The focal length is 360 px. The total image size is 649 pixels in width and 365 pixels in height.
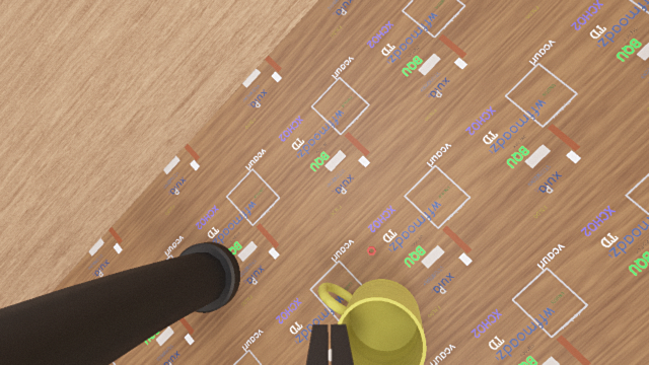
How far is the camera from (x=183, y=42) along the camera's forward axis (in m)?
1.415

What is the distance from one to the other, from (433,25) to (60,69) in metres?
1.694

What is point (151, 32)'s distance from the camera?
1.447 meters

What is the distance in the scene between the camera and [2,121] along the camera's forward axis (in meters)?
1.569

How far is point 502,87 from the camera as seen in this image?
1.389 ft

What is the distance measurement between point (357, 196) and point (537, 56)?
0.882 ft

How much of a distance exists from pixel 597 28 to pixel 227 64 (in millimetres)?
1213

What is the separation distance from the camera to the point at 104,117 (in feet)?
4.800

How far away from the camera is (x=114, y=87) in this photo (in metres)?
1.465

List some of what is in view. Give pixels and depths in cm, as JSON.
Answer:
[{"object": "mug", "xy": [379, 322], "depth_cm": 42.8}]

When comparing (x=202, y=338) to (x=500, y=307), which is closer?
(x=500, y=307)

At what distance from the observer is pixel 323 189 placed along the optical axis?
0.458 m

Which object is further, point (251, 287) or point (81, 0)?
point (81, 0)

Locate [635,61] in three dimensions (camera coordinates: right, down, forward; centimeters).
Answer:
(34.7, -13.5, 39.7)

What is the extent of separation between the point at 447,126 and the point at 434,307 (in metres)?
0.218

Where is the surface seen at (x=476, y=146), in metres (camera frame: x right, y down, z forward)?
(0.181, -0.043, 0.424)

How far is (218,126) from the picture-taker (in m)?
0.494

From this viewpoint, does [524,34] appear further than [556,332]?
Yes
